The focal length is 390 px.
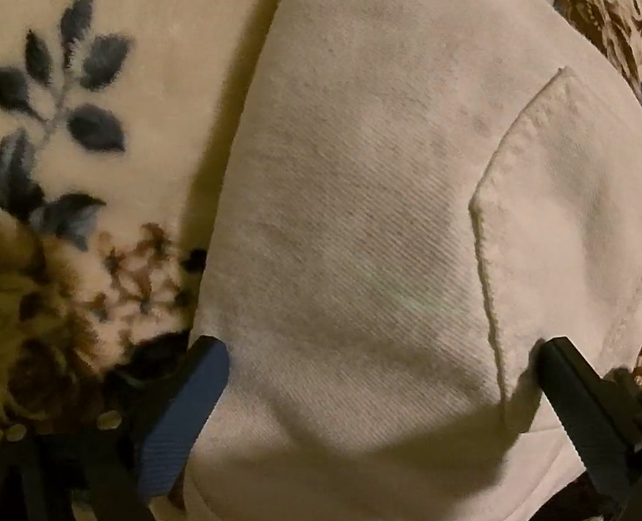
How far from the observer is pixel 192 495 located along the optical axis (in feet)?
0.405

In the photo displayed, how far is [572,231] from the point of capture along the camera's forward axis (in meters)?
0.116

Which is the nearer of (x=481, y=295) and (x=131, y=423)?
(x=131, y=423)

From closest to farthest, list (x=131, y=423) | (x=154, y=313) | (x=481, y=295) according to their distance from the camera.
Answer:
(x=131, y=423), (x=481, y=295), (x=154, y=313)

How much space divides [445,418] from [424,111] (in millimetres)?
86

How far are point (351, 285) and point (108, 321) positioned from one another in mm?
85

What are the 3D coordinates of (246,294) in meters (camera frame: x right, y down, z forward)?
(-0.022, 0.010, 0.109)

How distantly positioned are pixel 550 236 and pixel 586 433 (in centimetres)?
6.5

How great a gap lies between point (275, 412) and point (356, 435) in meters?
0.025

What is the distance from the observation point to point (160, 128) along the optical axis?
10.3cm

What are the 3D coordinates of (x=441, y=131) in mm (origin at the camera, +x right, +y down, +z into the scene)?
(31, -34, 93)

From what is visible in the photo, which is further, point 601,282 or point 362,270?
point 601,282

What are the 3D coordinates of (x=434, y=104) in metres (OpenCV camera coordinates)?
(0.030, -0.041, 0.093)

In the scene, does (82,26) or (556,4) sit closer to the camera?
(82,26)

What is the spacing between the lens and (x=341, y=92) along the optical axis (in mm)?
94

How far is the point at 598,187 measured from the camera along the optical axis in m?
0.118

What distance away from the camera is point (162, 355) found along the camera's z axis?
0.420ft

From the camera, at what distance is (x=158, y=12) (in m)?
0.088

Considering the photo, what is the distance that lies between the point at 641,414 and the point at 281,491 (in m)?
0.108

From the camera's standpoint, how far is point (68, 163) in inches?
3.73

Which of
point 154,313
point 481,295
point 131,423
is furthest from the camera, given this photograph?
point 154,313

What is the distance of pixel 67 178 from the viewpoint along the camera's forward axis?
0.316 feet

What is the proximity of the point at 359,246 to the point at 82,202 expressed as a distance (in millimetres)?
86
